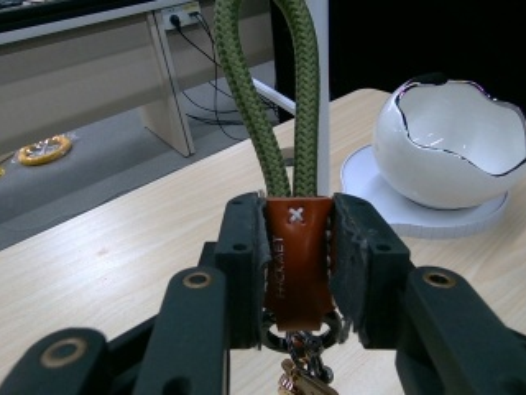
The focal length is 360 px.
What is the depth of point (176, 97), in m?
1.800
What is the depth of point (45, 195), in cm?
186.8
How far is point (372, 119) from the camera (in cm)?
52.3
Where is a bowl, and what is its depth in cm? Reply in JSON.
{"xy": [464, 168], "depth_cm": 27.4}
